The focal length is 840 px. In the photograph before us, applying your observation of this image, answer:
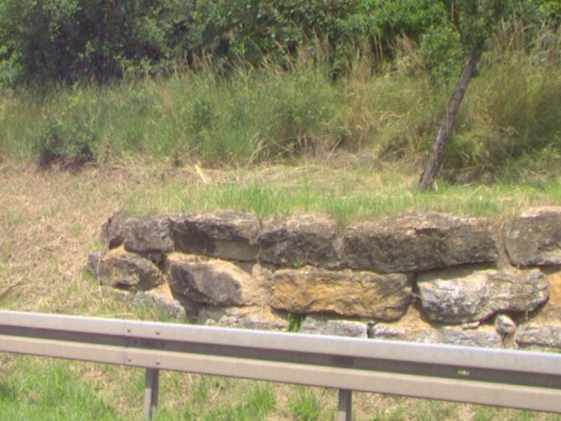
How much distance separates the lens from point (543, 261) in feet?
23.2

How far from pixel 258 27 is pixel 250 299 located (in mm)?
5523

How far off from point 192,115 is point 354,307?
4.69 m

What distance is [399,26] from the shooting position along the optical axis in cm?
1166

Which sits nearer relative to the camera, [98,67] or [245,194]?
[245,194]

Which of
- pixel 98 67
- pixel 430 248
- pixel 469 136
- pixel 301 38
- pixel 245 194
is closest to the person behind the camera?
pixel 430 248

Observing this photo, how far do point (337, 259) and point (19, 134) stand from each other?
6.59 meters

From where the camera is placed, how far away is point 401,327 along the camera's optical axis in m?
7.21

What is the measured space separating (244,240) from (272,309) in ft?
2.14

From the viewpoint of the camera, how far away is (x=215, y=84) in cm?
1250

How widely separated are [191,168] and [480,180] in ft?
11.6

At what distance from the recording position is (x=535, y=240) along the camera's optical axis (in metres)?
7.11

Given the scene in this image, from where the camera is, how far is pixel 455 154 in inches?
383

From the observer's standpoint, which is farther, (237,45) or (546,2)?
(237,45)

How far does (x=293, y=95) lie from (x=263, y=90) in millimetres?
1372

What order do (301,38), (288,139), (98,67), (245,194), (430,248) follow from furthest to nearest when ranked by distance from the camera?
(98,67)
(301,38)
(288,139)
(245,194)
(430,248)

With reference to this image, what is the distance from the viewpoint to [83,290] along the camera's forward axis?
8906 mm

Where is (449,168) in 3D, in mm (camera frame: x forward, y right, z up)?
(9599, 1720, 426)

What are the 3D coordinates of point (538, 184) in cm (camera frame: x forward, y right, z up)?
(896, 241, 24)

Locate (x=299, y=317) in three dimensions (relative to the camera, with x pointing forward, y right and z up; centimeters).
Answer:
(768, 14, -91)

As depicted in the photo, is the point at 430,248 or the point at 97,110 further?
the point at 97,110

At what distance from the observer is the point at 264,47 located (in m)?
12.2

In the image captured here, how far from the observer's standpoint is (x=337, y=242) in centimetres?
733
